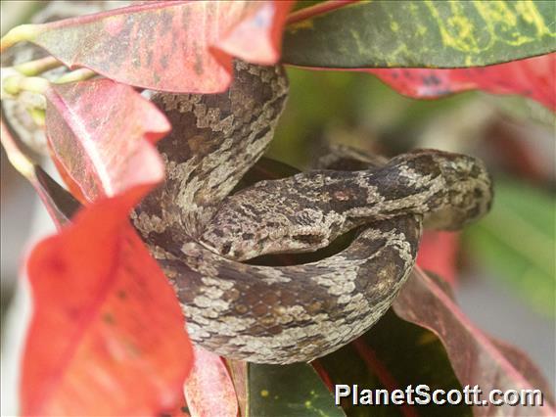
Query: What's the camera depth reading for the red leaf near (478, 78)? Round it.
Result: Roughly 29 centimetres.
